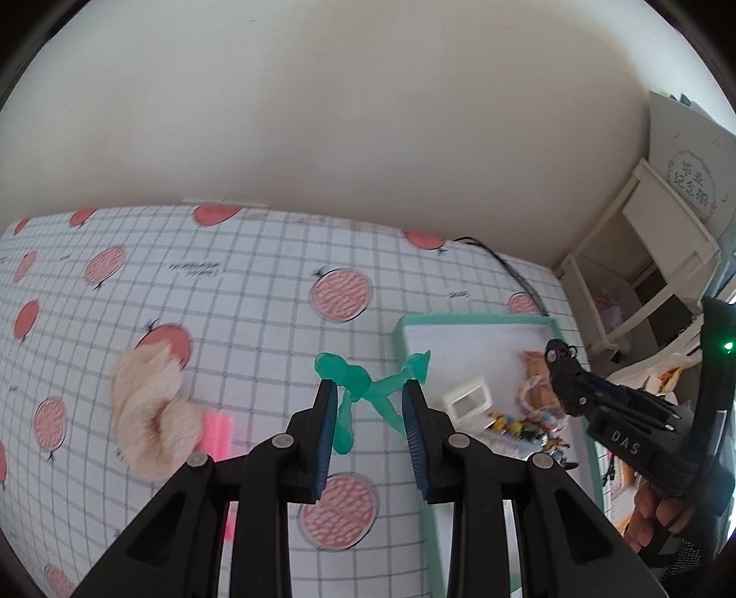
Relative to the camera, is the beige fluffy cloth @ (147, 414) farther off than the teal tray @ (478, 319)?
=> Nope
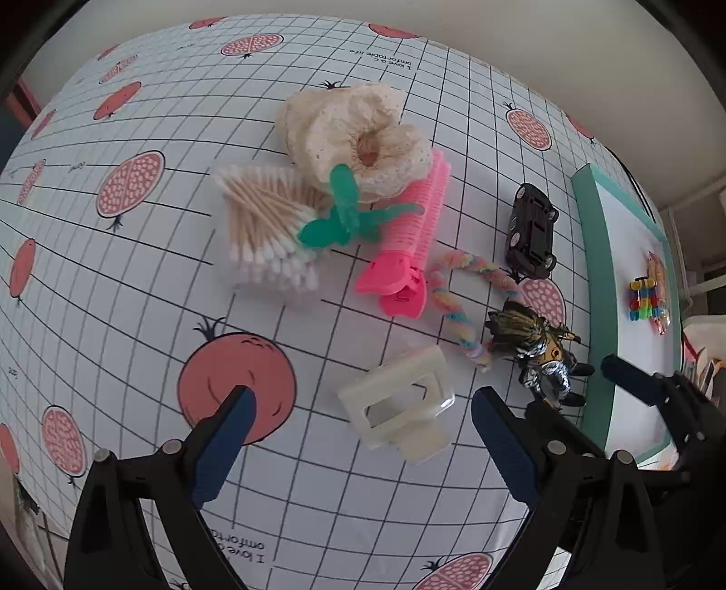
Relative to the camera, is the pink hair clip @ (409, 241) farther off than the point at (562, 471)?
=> Yep
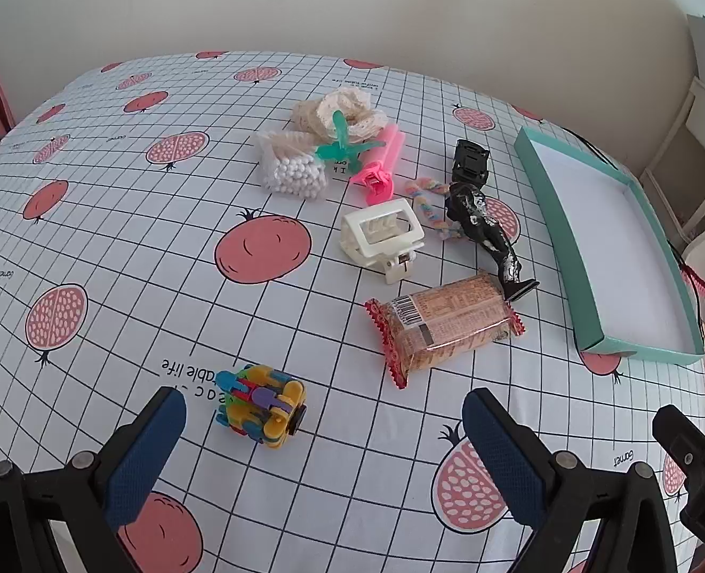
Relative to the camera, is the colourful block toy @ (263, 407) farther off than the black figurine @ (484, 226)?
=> Nope
